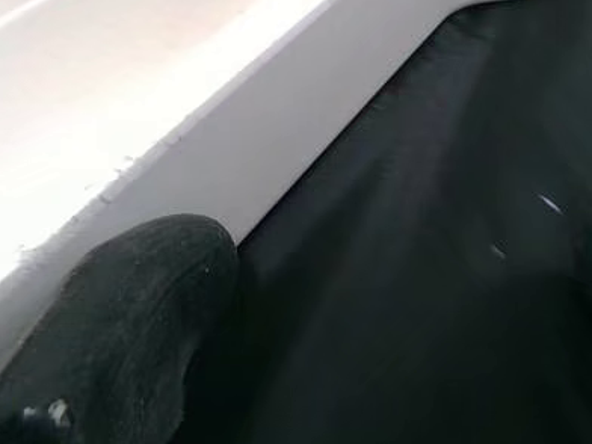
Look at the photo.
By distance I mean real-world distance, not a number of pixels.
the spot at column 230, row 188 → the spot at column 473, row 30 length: 9 centimeters.
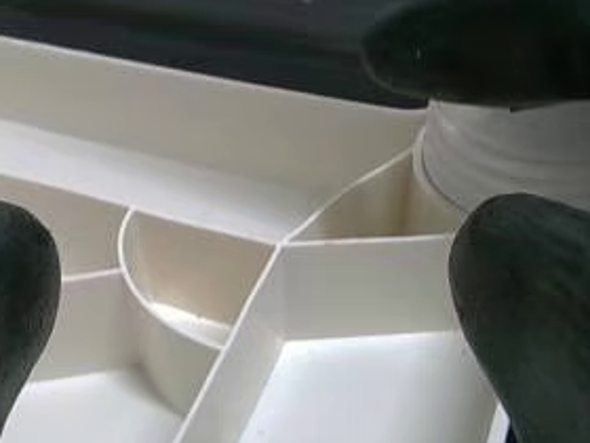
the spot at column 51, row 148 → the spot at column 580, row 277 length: 19 centimeters.
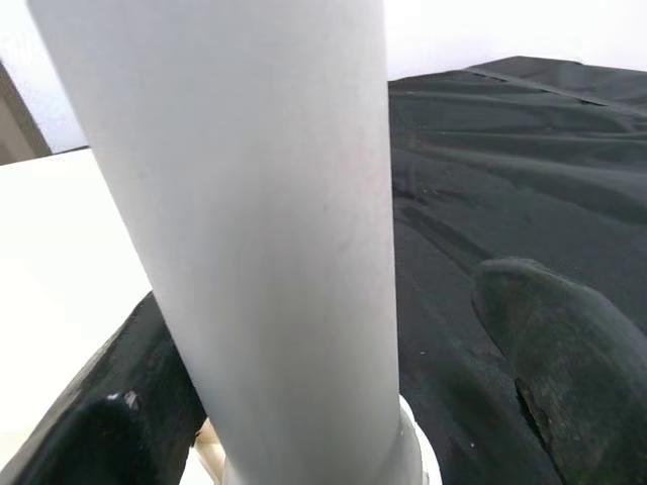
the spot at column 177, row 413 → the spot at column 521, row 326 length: 6 centimeters.
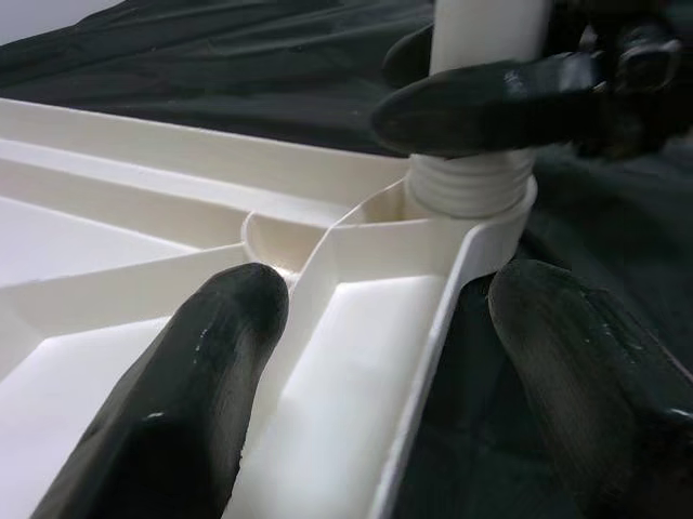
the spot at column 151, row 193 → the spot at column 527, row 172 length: 19 centimeters.
